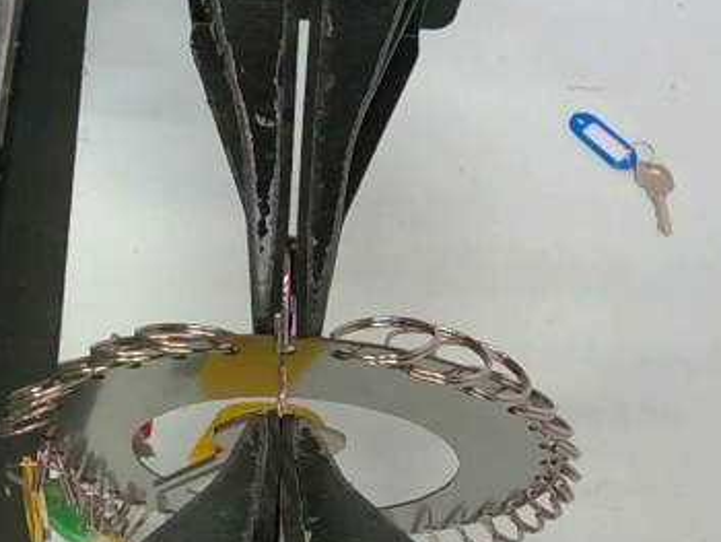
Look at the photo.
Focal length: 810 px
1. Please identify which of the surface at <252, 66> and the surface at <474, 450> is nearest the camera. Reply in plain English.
It's the surface at <252, 66>.
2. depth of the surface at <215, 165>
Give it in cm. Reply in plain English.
43.2 centimetres.
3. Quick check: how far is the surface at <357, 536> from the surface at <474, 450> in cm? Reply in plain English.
Just about 11.7 centimetres.
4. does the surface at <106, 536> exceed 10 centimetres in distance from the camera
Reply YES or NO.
YES.
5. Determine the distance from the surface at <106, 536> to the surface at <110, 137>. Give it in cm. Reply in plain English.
25.1 centimetres
